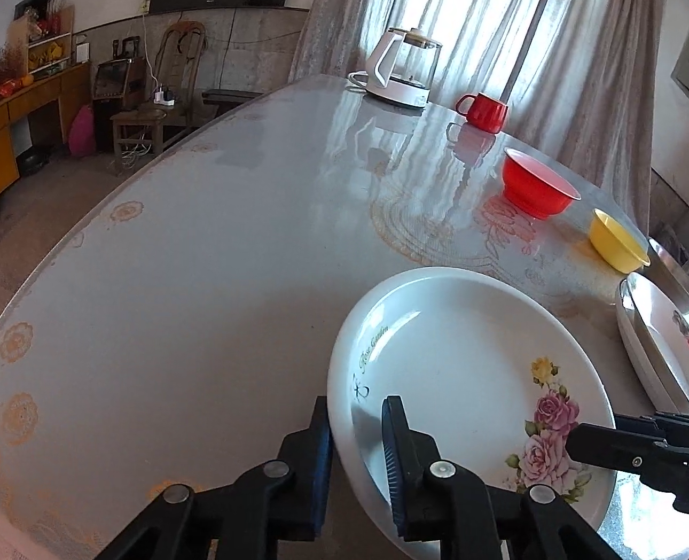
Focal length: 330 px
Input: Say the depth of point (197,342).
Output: 5.4 in.
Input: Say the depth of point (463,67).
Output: 56.7 in.
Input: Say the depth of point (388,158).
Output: 13.6 in.
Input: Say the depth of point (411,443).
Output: 3.2 in.
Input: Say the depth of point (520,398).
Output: 5.6 in.
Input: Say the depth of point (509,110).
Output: 59.7 in.
